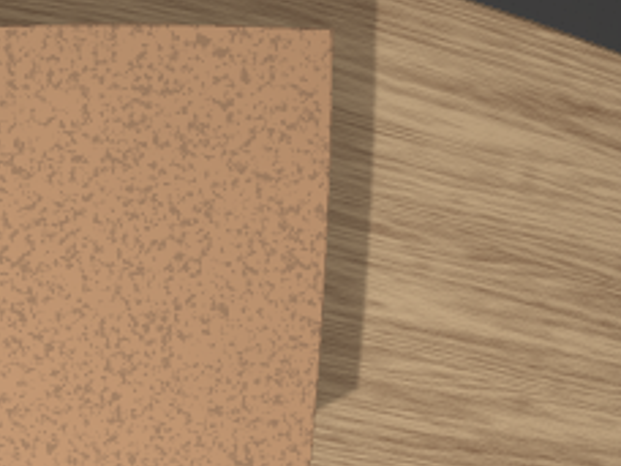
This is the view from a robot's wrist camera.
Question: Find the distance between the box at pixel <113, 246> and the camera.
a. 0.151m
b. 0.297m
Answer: b

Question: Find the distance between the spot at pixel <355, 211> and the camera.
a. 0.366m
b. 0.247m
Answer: a

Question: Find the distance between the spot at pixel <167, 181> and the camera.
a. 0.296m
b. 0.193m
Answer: a

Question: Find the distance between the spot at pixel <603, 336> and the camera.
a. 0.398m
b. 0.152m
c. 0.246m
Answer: a

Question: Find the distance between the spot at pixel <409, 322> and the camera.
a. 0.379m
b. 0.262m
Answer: a

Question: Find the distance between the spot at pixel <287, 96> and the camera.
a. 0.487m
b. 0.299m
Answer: b

